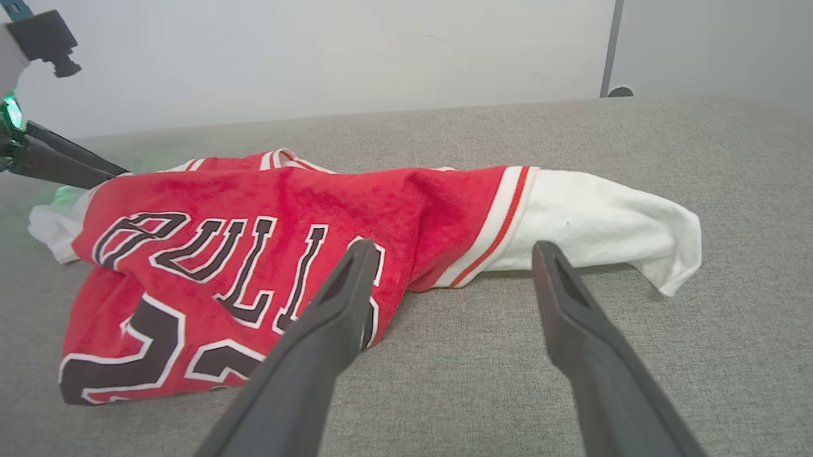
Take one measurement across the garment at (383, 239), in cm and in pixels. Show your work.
True size ≈ 29.4 cm
Opposite edges: (76, 300), (633, 190)
Size in the image = √((633 - 76)² + (300 - 190)²) = 568 px
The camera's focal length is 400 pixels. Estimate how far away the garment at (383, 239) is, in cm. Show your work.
Depth = focal length × true size / size in the image = 400 × 29.4 / 568 = 20.7 cm
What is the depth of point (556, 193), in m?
0.206
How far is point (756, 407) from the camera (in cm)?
17.6
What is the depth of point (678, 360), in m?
0.195
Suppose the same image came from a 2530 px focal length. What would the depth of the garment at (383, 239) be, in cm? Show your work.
Depth = focal length × true size / size in the image = 2530 × 29.4 / 568 = 131.0 cm
